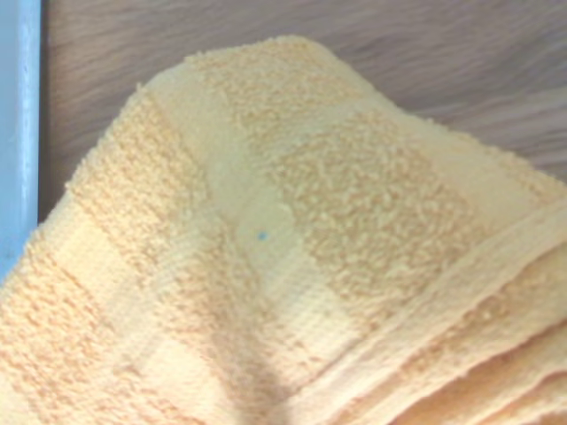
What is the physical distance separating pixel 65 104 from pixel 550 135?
0.168m

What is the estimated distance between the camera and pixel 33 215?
199 millimetres

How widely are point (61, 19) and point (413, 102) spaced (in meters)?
0.139

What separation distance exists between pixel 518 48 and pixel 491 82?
0.012 m

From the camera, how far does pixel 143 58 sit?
7.61 inches

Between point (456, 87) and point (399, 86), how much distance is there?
0.017 metres

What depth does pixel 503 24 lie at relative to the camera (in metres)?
0.156

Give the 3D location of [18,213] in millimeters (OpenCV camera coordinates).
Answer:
(-102, -1, 200)

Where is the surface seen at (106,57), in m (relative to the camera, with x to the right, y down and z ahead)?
(-0.068, -0.058, 0.198)

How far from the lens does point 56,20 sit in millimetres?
207

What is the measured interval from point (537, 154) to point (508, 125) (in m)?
0.012

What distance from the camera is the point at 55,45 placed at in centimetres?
20.6

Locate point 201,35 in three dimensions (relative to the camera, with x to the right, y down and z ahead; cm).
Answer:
(-3.1, -6.3, 18.7)

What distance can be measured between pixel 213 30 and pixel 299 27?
0.104 feet

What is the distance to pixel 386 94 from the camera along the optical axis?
16.6 centimetres

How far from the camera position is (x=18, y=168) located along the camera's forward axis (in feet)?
0.662

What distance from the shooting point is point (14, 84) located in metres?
0.205

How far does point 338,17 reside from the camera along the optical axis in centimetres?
17.2
